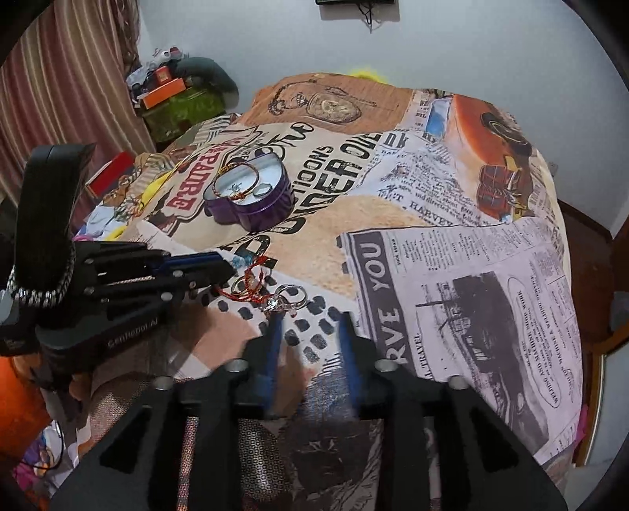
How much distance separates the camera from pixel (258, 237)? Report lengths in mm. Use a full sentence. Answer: In this image, the depth of pixel (258, 237) is roughly 204 mm.
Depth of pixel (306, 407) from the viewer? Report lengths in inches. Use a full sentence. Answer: Relative to the camera, pixel (306, 407) sits at a depth of 4.4 in.
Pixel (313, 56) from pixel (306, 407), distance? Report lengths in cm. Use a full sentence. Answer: The 3D distance between pixel (313, 56) and pixel (306, 407) comes to 153.1 cm.
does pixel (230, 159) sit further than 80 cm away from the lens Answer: no
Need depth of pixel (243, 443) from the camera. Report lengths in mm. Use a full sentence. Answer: The depth of pixel (243, 443) is 90 mm.
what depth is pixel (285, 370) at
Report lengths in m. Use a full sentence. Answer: The camera sees pixel (285, 370) at a depth of 0.129 m.
